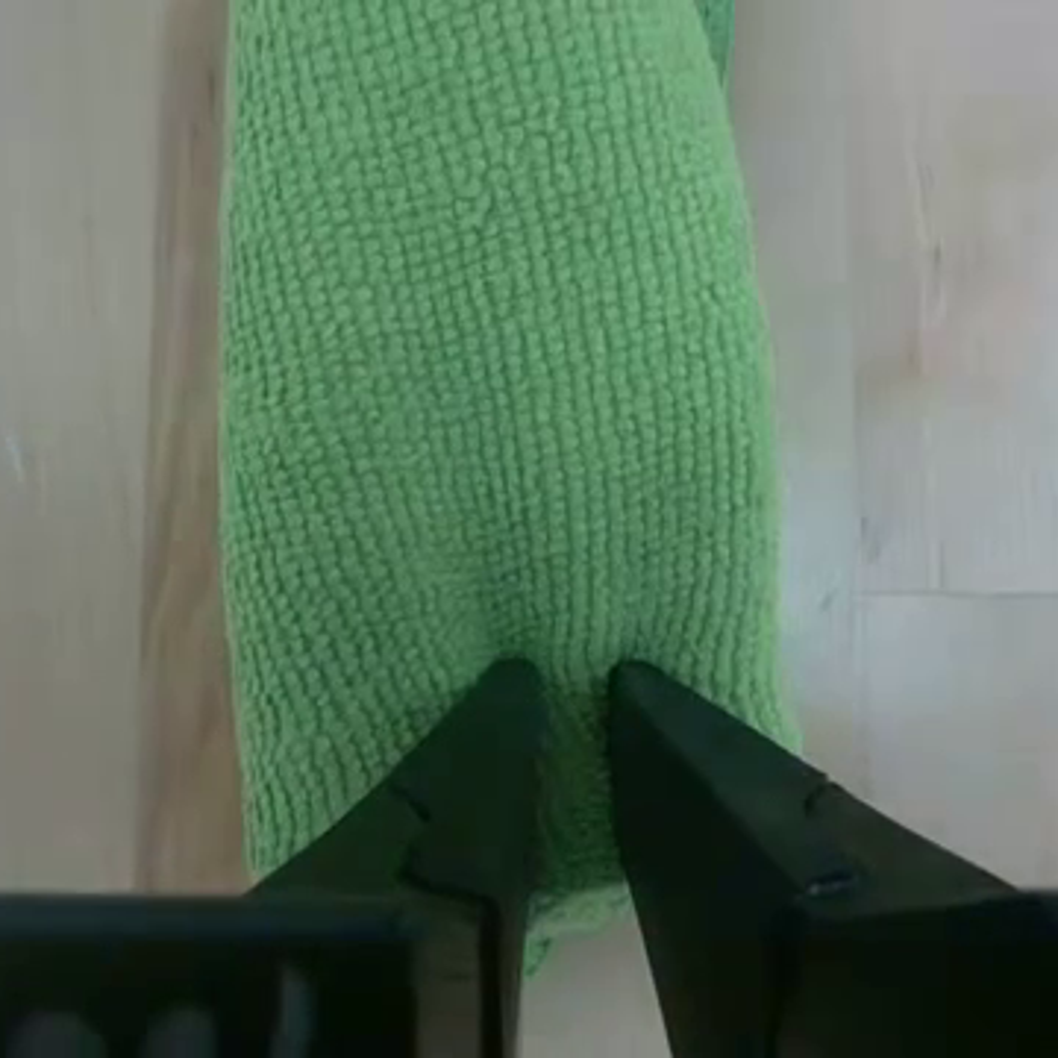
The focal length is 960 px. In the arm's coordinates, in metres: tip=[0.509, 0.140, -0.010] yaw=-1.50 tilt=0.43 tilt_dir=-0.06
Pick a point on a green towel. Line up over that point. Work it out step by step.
Green towel: pixel (498, 483)
Spot straight below the gripper: (571, 695)
Gap right in the picture ~ -0.009 m
Gap up in the picture ~ 0.023 m
Picture right, in the arm's axes = (cos(yaw), sin(yaw)) = (cos(-1.50), sin(-1.50)) = (0.071, -0.997)
Picture up, in the arm's axes = (-sin(yaw), cos(yaw)) = (0.997, 0.071)
Move = gap right * picture right + gap up * picture up = -0.009 * (0.071, -0.997) + 0.023 * (0.997, 0.071) = (0.022, 0.011) m
Goal = tip + move = (0.509, 0.140) + (0.022, 0.011) = (0.531, 0.151) m
Length of the move = sqrt(0.022**2 + 0.011**2) = 0.025 m
Lined up before moving (within 0.02 m)? 0.025 >= 0.02, so no
